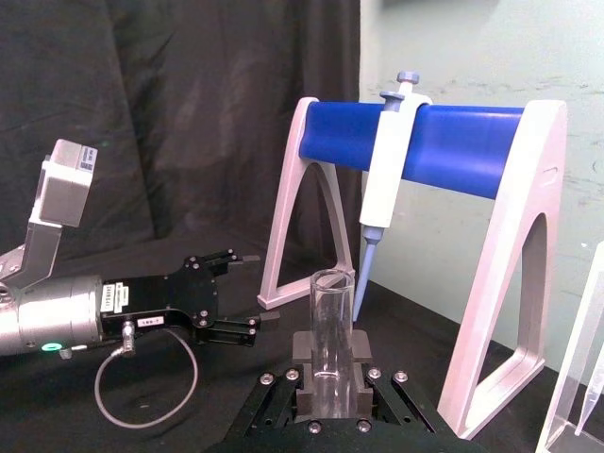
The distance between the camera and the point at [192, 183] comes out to 0.759 metres.
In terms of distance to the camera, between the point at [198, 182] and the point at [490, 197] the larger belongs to the point at [198, 182].
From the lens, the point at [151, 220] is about 0.735 metres away.
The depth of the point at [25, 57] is 0.542 metres.
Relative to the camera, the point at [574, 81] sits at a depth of 0.556 metres.
